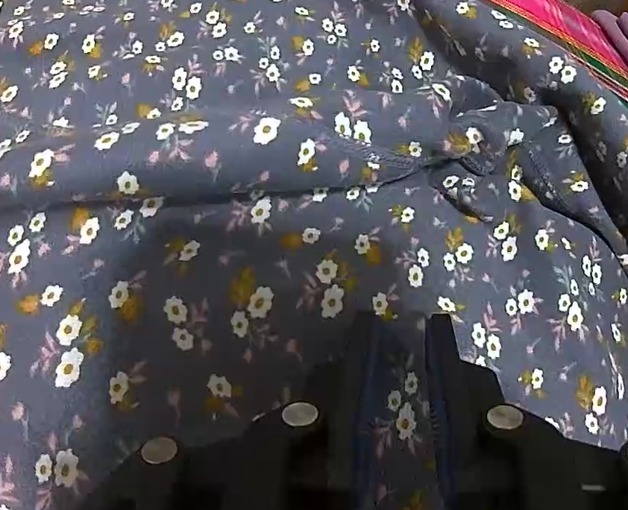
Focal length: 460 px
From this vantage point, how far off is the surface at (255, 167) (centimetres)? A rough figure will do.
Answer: 12 centimetres
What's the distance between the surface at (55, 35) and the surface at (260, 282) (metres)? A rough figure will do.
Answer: 0.13 metres
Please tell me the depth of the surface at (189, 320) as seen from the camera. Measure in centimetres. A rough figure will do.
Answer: 11 centimetres
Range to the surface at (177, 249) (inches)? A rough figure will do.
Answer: 5 inches
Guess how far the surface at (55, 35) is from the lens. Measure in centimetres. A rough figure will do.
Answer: 14 centimetres
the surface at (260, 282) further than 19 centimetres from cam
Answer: no
